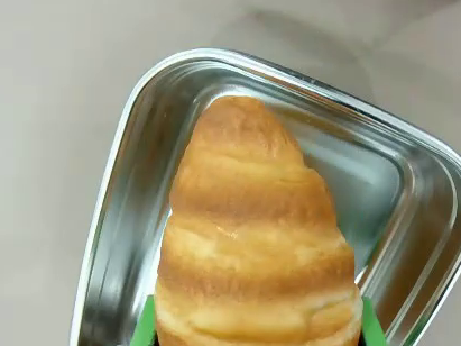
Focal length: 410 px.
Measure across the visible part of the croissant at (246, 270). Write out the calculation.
True span ≈ 5.5 cm
Opposite edges: (157, 270), (355, 270)
Span in the image = 355 − 157 = 198 px
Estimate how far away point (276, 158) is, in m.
0.103
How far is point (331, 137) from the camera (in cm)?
17.3
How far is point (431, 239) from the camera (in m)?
0.151
